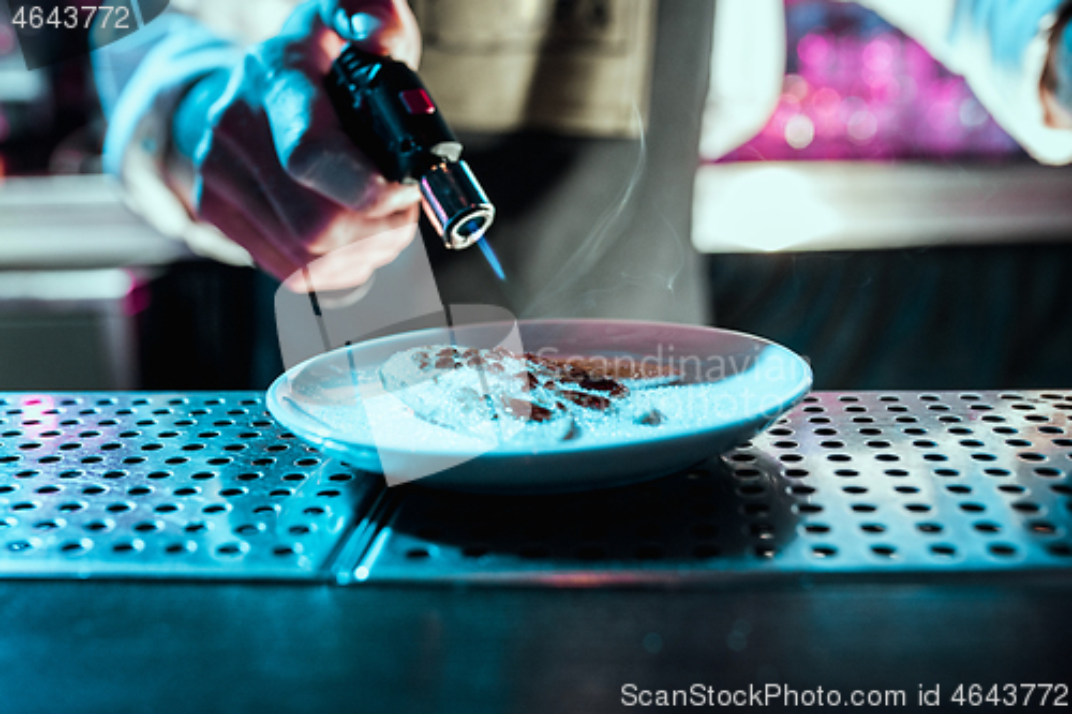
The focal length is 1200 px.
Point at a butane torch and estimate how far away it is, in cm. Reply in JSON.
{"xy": [410, 142], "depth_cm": 50.2}
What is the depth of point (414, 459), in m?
0.40
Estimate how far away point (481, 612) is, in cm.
38.2
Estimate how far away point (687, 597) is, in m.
0.38
